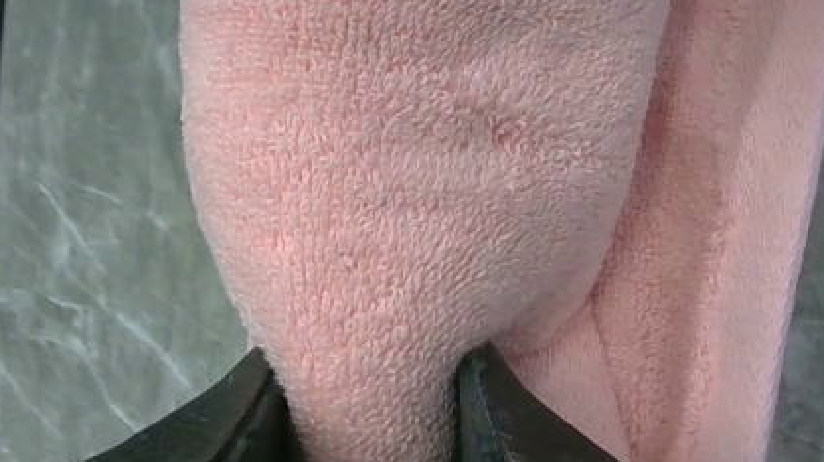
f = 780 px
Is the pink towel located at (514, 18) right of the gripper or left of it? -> Relative to my fingers, the pink towel located at (514, 18) is on my right.
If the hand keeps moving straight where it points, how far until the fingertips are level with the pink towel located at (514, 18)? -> For the fingertips to be even with the pink towel located at (514, 18), the arm must advance 15 millimeters.
